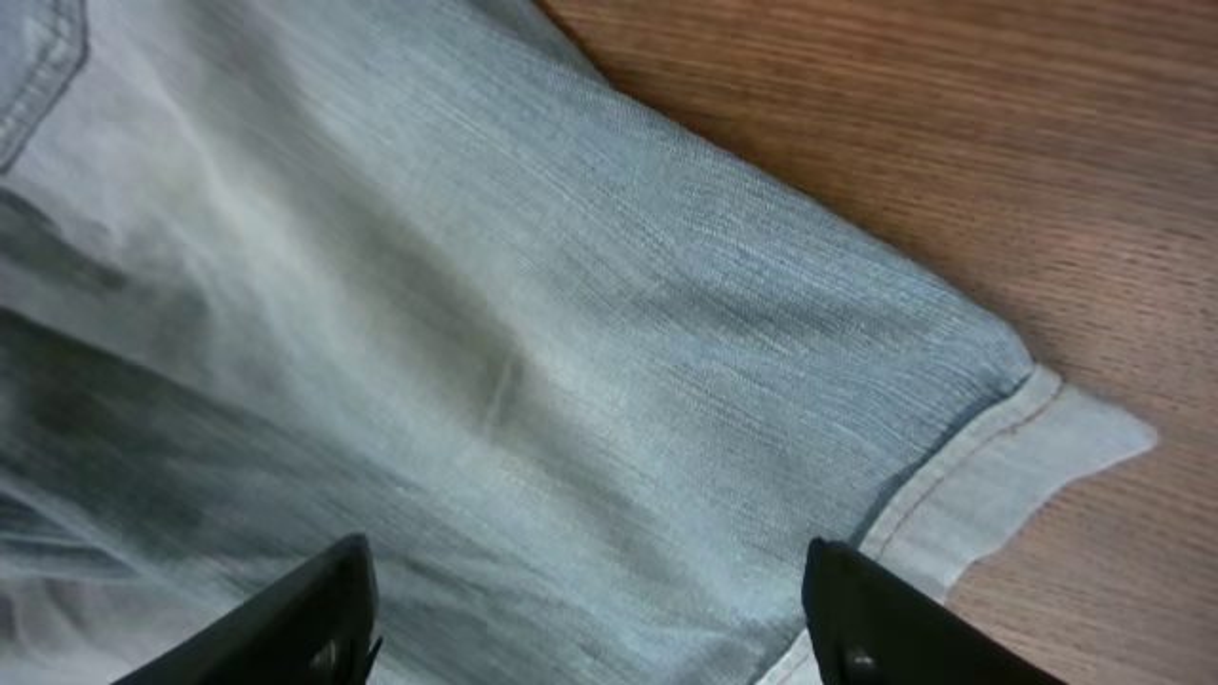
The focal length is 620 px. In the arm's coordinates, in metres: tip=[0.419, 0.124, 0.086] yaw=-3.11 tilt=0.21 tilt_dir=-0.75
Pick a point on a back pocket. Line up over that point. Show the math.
Back pocket: pixel (48, 67)
Spot straight below the gripper: (653, 367)
Error right in the picture ≈ -0.194 m
Error up in the picture ≈ 0.089 m
Picture right, in the arm's axes = (cos(yaw), sin(yaw)) = (cos(-3.11), sin(-3.11)) = (-1.000, -0.032)
Picture up, in the arm's axes = (-sin(yaw), cos(yaw)) = (0.032, -1.000)
Move = error right × picture right + error up × picture up = -0.194 × (-1.000, -0.032) + 0.089 × (0.032, -1.000) = (0.197, -0.083) m
Target = tip + move = (0.419, 0.124) + (0.197, -0.083) = (0.616, 0.041) m
Distance to move = √(0.197² + (-0.083)²) = 0.214 m
Lined up before moving (within 0.02 m)? 0.214 ≥ 0.02, so no
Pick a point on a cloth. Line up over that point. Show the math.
Cloth: pixel (421, 311)
Spot straight below the gripper: (653, 367)
Error right in the picture ≈ -0.074 m
Error up in the picture ≈ 0.014 m
Picture right, in the arm's axes = (cos(yaw), sin(yaw)) = (cos(-3.11), sin(-3.11)) = (-1.000, -0.032)
Picture up, in the arm's axes = (-sin(yaw), cos(yaw)) = (0.032, -1.000)
Move = error right × picture right + error up × picture up = -0.074 × (-1.000, -0.032) + 0.014 × (0.032, -1.000) = (0.074, -0.012) m
Target = tip + move = (0.419, 0.124) + (0.074, -0.012) = (0.493, 0.112) m
Distance to move = √(0.074² + (-0.012)²) = 0.075 m
Lined up before moving (within 0.02 m)? 0.075 ≥ 0.02, so no
